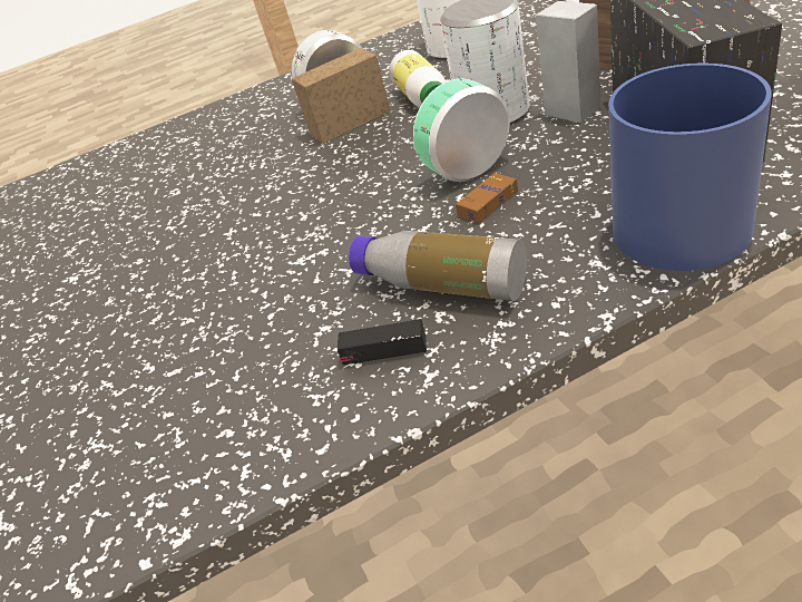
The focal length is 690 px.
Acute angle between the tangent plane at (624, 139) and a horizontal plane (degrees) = 90
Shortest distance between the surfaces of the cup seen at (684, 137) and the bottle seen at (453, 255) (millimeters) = 69
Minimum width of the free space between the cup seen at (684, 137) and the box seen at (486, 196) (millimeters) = 94
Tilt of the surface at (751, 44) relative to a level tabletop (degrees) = 90
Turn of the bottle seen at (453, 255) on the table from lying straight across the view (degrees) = 24
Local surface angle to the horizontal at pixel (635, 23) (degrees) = 90
